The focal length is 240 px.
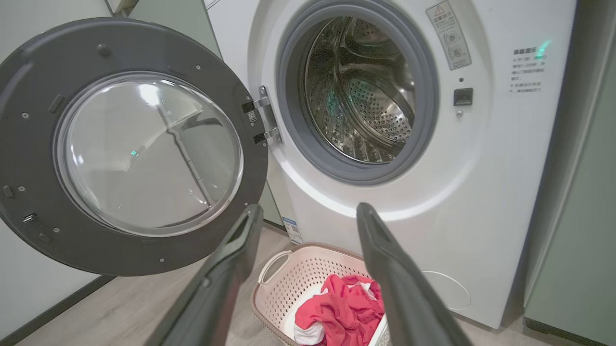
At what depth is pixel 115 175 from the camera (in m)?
0.40

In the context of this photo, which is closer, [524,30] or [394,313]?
[394,313]

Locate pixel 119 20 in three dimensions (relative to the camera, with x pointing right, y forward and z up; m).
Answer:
(-0.301, 0.351, 0.274)

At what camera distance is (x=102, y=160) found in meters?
0.39

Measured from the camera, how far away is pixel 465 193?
365 mm

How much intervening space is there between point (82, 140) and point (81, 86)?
82 millimetres

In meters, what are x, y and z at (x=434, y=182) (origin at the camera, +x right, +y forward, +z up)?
(0.215, 0.405, 0.020)

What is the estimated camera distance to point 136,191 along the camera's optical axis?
1.406ft

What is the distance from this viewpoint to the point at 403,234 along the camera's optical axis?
489mm

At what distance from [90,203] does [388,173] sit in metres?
0.53

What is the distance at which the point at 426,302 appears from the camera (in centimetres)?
6.1

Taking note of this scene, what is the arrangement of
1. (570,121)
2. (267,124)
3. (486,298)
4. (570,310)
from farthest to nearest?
(267,124) → (486,298) → (570,310) → (570,121)

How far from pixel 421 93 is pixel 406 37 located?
80mm

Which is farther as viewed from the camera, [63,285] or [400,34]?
[63,285]

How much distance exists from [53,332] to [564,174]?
4.908 feet

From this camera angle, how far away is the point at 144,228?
0.44 m

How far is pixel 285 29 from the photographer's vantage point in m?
0.44

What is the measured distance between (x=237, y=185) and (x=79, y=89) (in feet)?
1.01

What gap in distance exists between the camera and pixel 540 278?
14.62 inches

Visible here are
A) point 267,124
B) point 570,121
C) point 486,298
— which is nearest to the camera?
point 570,121

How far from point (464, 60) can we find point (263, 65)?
392 millimetres

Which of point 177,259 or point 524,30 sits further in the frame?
point 177,259

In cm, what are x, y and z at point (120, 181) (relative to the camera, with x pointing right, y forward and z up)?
(-33.6, 41.0, 2.2)
